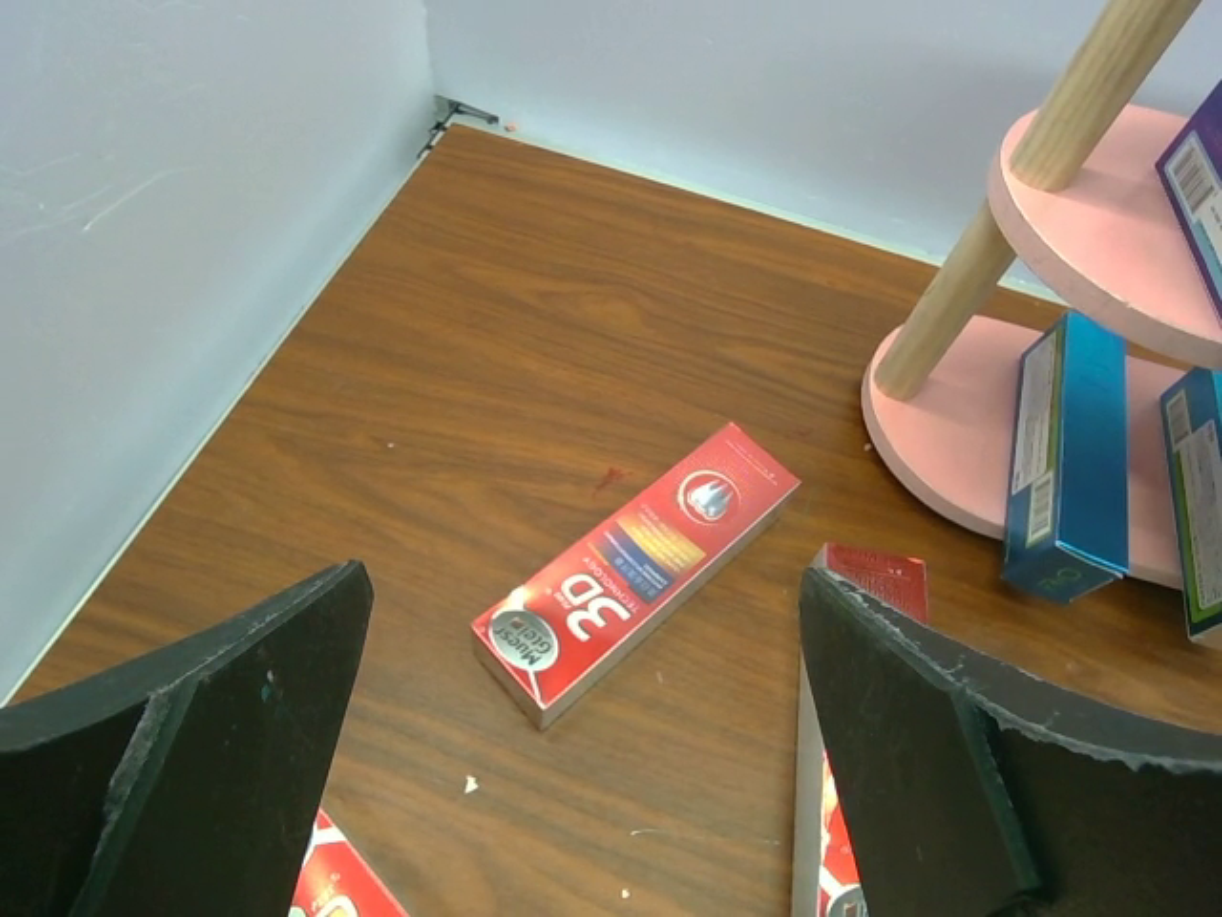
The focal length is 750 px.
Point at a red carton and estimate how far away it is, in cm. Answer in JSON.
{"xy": [575, 619], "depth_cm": 36.8}
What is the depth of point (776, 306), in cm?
55.9
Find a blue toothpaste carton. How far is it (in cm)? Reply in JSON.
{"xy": [1066, 507], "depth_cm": 39.5}
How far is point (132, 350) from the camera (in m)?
0.41
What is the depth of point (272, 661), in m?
0.11
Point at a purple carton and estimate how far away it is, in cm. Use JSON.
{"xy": [1190, 167], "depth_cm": 34.5}
